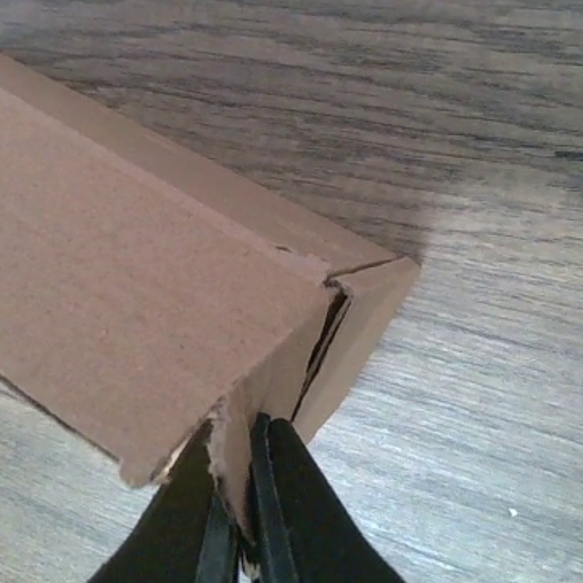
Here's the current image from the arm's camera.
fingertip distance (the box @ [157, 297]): 0.03 metres
